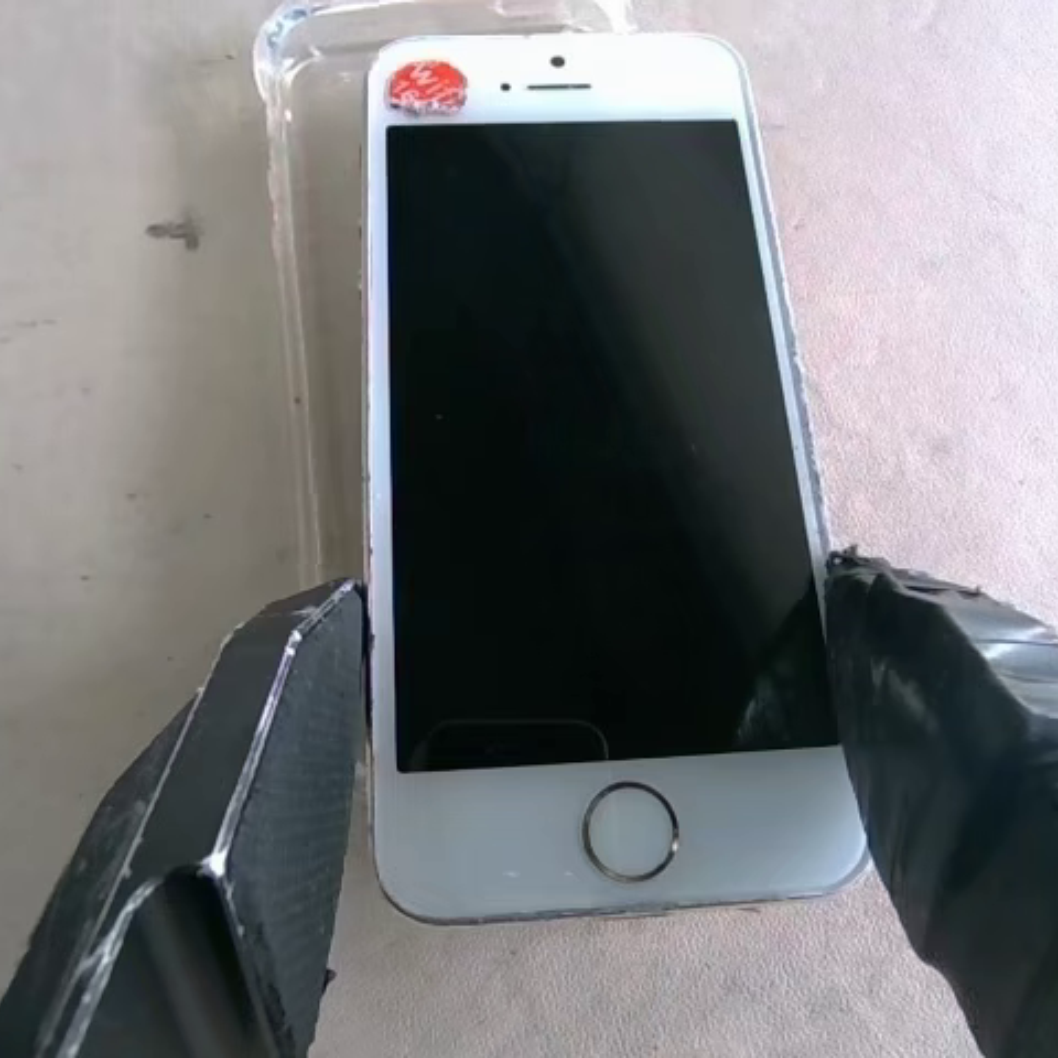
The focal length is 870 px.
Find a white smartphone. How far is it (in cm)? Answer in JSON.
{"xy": [605, 739], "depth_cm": 9.5}
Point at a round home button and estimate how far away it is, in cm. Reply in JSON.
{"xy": [631, 821], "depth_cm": 9.2}
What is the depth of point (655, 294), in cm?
11.4
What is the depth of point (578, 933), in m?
0.102
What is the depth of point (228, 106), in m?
0.140
